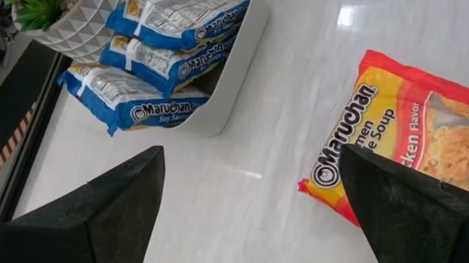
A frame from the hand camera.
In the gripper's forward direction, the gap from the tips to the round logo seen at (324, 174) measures 4.7 inches.
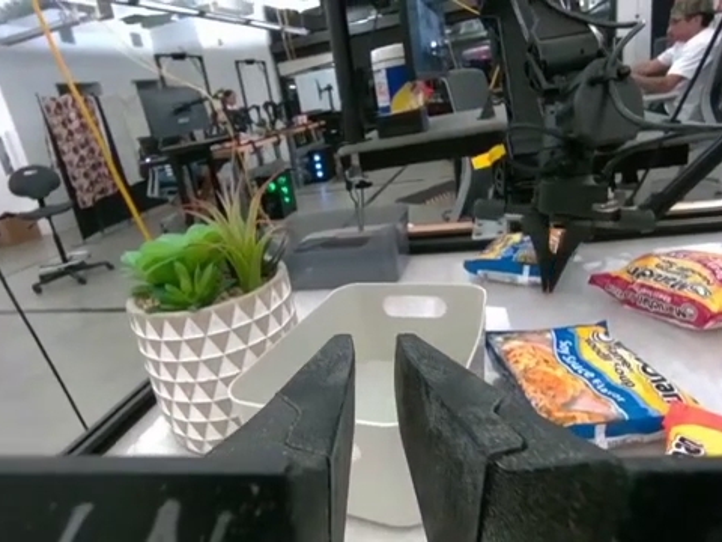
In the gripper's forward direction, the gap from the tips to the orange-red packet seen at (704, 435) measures 5.4 inches.
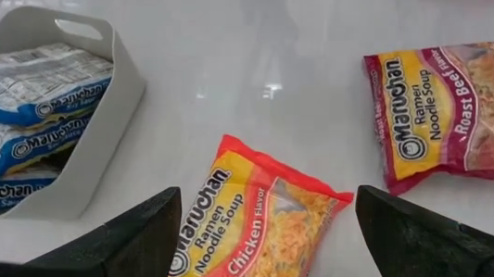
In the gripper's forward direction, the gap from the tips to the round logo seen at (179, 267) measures 3.7 inches.
